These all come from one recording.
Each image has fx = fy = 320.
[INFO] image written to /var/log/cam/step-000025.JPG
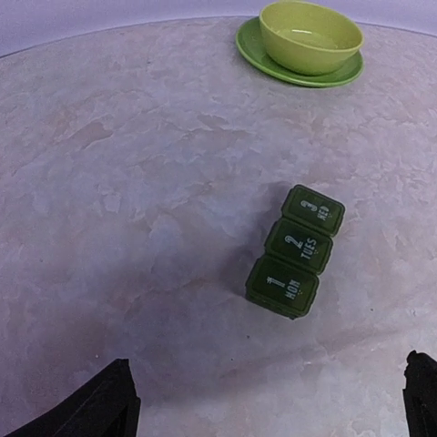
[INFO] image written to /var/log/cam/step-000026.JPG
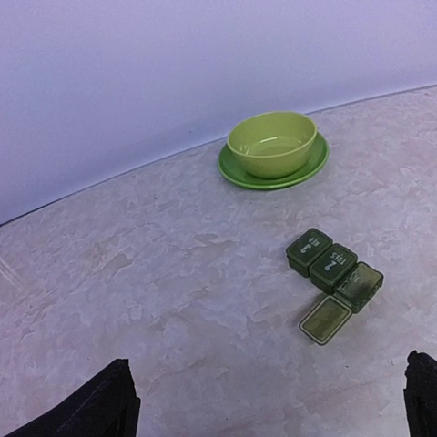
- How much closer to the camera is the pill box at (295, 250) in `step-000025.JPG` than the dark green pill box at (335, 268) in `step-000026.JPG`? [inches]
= 2.9
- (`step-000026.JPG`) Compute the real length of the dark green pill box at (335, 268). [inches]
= 1.7
